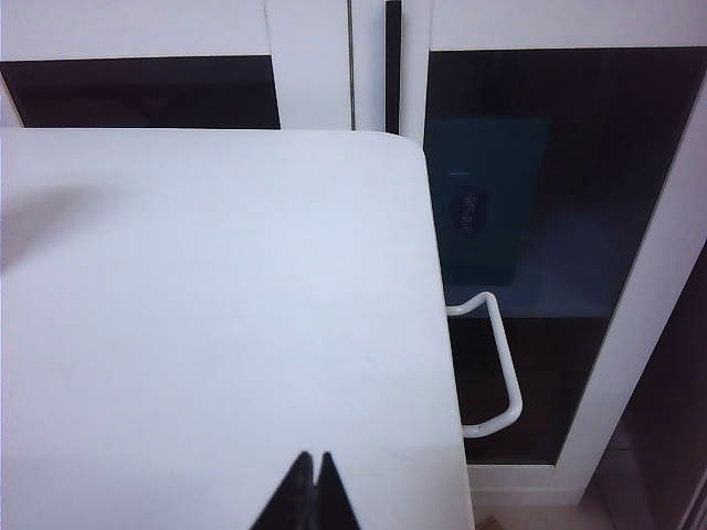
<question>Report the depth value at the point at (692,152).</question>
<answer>about 19.5 inches</answer>
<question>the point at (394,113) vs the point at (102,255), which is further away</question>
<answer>the point at (394,113)</answer>
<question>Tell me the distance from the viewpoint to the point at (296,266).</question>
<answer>about 11.0 inches</answer>
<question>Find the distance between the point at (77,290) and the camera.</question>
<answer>about 10.4 inches</answer>
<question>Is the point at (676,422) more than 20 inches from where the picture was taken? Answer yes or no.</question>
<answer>yes</answer>
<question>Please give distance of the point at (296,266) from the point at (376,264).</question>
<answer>about 1.7 inches</answer>
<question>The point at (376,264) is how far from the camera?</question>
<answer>about 11.0 inches</answer>
